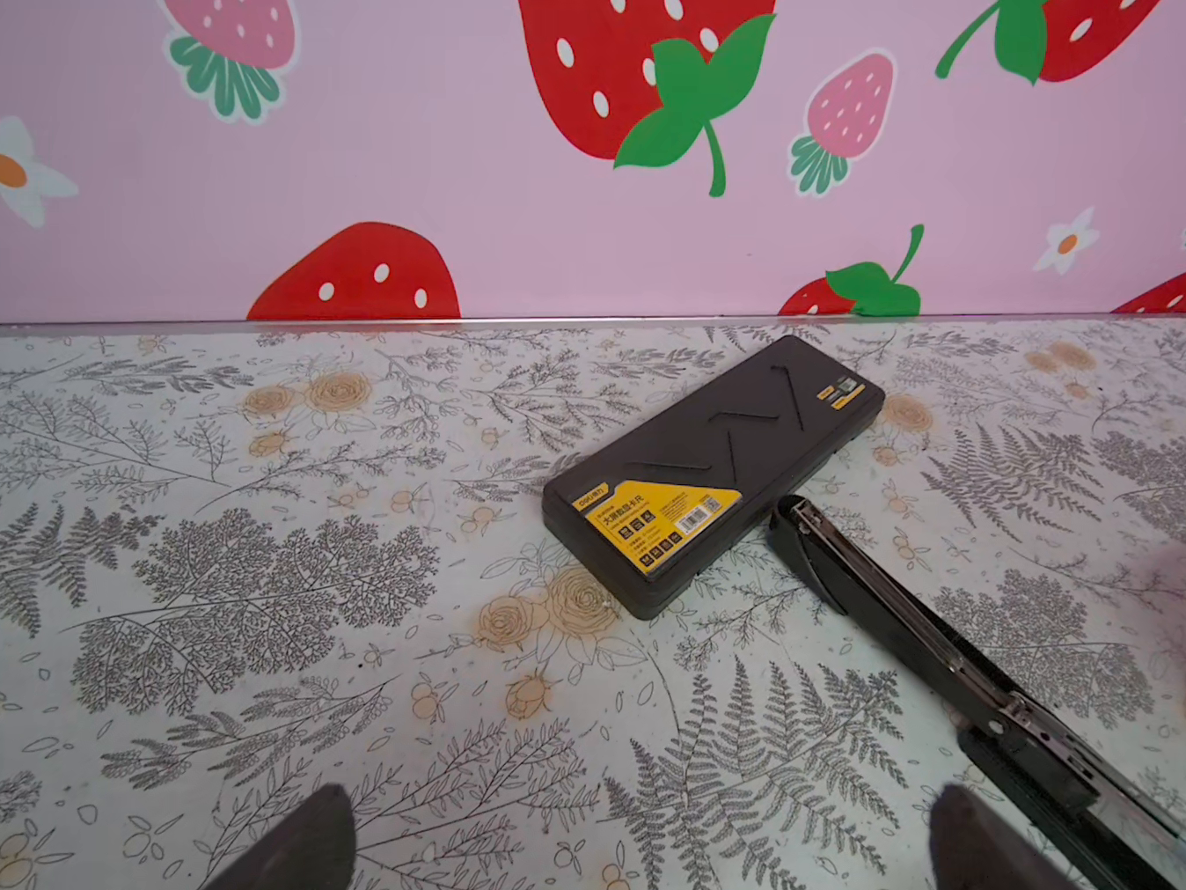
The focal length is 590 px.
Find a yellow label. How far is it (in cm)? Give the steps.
Pixel: (650, 516)
Opposite edges: (641, 481), (690, 538)
Apparent span = sqrt((690 - 641)^2 + (538 - 481)^2) = 75 px
Real span ≈ 4.2 cm
Distance = focal length * real span / apparent span = 590 * 4.2 / 75 = 33.0 cm
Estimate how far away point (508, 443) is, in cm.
38.1
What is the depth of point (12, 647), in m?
0.263
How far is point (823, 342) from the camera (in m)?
0.503
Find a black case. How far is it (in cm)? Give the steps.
Pixel: (756, 428)
Opposite edges: (669, 408), (765, 514)
Apparent span = sqrt((765 - 669)^2 + (514 - 408)^2) = 143 px
Real span ≈ 9.1 cm
Distance = focal length * real span / apparent span = 590 * 9.1 / 143 = 37.5 cm
